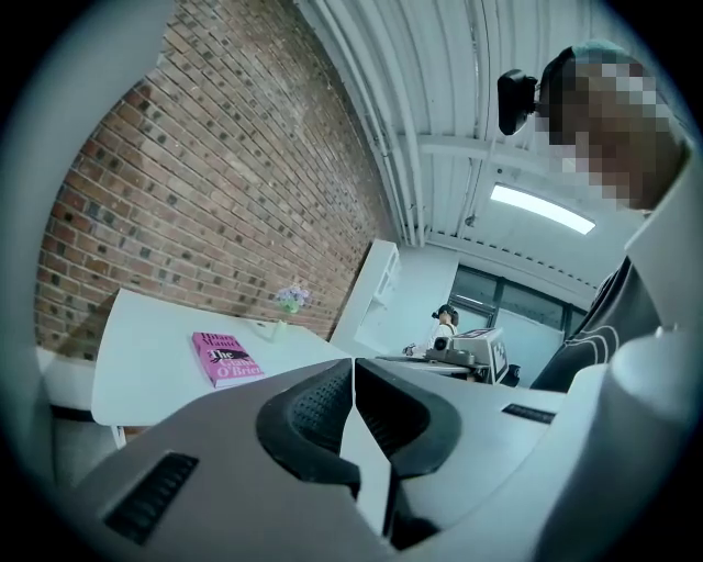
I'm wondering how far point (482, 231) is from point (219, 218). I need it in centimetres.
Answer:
350.1 centimetres.
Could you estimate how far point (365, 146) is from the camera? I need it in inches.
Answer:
55.8 inches.
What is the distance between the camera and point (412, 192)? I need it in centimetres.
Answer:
199.3 centimetres.
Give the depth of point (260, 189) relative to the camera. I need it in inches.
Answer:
30.8 inches.
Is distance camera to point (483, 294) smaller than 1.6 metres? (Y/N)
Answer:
N.
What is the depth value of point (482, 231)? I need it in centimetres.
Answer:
244.5 centimetres.
